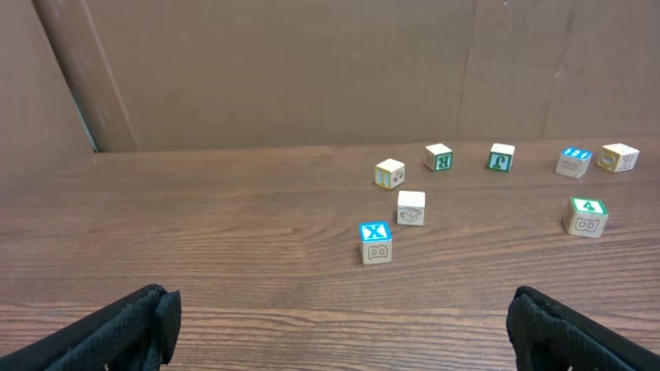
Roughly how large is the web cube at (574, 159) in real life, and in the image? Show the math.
Physical span ≈ 4.0 cm
Endpoints: (569, 175), (578, 148)
Span in pixels = sqrt((578 - 569)^2 + (175 - 148)^2) = 28 px
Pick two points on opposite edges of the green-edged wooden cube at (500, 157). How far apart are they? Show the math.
Physical span ≈ 3.9 cm
Endpoints: (498, 170), (503, 144)
Span in pixels = sqrt((503 - 498)^2 + (170 - 144)^2) = 26 px
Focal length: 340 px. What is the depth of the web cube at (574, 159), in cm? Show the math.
Depth = focal length * physical span / span in pixels = 340 * 4.0 / 28 = 48.6 cm
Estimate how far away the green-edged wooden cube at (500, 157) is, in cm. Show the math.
Depth = focal length * physical span / span in pixels = 340 * 3.9 / 26 = 51.0 cm
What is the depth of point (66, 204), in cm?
50.4
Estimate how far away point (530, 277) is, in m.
0.316
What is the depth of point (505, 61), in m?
0.539
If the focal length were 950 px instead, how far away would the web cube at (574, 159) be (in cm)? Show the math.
Depth = focal length * physical span / span in pixels = 950 * 4.0 / 28 = 135.7 cm
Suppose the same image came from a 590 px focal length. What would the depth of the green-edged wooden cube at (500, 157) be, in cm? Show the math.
Depth = focal length * physical span / span in pixels = 590 * 3.9 / 26 = 88.5 cm
